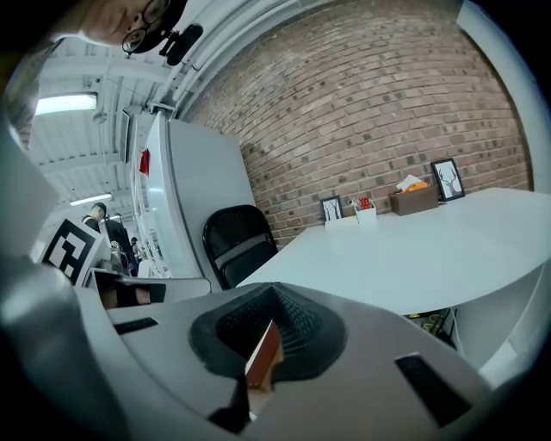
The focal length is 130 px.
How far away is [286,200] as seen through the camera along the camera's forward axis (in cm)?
79.2

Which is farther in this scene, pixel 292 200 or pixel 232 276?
pixel 292 200

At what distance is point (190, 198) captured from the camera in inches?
19.42

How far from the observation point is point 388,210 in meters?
0.503

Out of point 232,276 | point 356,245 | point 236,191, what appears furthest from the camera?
point 236,191

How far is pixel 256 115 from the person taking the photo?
0.774 metres

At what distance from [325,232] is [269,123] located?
0.758m

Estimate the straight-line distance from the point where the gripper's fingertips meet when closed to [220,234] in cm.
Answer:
46.6

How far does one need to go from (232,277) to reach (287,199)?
529 mm

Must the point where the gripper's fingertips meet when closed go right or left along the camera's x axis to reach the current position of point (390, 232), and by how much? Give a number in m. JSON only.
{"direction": "right", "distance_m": 0.383}

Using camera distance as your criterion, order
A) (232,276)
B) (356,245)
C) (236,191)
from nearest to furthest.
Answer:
(356,245), (232,276), (236,191)

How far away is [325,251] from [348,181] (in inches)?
16.22

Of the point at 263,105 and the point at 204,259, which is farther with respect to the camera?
the point at 263,105

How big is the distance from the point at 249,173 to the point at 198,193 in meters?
0.459

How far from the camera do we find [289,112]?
0.657 metres

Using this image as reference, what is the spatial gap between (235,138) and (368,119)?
802mm

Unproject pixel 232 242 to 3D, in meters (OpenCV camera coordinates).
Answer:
(-0.185, 0.107, 0.558)

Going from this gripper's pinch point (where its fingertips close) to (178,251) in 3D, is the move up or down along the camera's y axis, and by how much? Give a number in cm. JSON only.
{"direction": "down", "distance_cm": 8.2}

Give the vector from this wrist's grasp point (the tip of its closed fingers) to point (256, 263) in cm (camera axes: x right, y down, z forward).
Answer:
(-8.6, 17.8, 52.7)

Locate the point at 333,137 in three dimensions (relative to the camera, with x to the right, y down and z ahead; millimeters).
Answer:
(304, -418, 574)

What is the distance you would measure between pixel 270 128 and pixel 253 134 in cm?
14.6

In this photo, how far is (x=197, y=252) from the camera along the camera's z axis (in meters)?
0.467

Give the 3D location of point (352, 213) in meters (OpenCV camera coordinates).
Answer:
(0.398, -0.027, 0.607)

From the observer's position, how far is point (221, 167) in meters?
0.660

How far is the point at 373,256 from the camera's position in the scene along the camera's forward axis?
270 mm

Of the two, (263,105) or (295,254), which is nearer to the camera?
(295,254)

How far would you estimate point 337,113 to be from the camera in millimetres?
528
